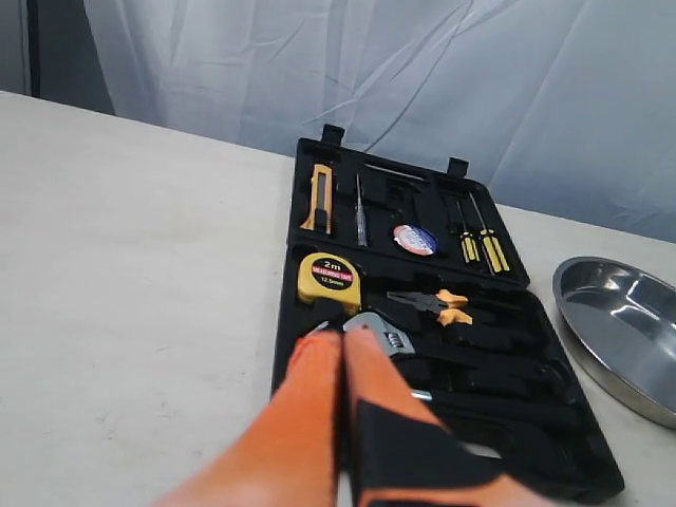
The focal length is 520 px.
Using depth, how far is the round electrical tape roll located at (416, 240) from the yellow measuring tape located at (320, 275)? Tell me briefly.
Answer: About 0.144 m apart.
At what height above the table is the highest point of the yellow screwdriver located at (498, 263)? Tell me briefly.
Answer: It reaches 0.029 m.
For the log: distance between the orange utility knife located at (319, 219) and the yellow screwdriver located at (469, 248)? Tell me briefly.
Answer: Around 0.181 m.
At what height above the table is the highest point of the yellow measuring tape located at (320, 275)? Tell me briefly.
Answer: Its top is 0.038 m up.
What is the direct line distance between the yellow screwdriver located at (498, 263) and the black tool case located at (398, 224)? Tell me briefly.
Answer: Somewhere around 0.120 m.
